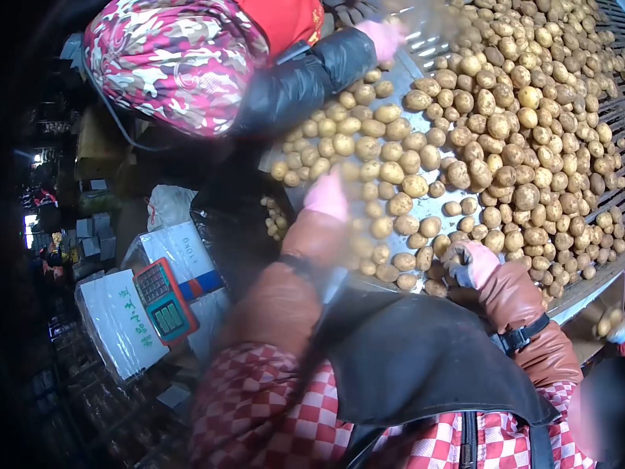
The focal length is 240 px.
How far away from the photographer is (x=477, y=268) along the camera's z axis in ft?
1.101

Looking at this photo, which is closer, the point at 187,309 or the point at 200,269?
the point at 187,309

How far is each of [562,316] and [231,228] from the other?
1088 millimetres

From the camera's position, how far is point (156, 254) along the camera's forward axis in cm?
77.0

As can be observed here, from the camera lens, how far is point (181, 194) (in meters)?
1.164

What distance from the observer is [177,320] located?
0.629m

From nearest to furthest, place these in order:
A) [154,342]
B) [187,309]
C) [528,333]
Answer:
[528,333] < [187,309] < [154,342]

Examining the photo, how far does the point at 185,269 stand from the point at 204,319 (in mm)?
203

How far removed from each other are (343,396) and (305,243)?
10.18 inches

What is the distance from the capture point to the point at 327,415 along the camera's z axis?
5.70 inches

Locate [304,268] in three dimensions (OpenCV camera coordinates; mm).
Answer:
(-14, 55, 386)

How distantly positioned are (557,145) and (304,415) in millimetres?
582

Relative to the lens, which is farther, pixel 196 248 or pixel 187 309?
pixel 196 248

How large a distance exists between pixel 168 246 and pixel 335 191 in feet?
2.350

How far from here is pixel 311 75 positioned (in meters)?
0.316

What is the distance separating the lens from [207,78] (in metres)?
0.221

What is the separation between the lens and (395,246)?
1.626 feet

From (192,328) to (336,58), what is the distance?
0.800 m

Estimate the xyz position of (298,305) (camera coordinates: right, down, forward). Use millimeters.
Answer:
(-22, 106, 351)

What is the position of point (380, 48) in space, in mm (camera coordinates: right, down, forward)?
(109, -342, 330)

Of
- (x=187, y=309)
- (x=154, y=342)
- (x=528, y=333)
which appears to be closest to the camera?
(x=528, y=333)

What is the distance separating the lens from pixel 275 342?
29.1 centimetres
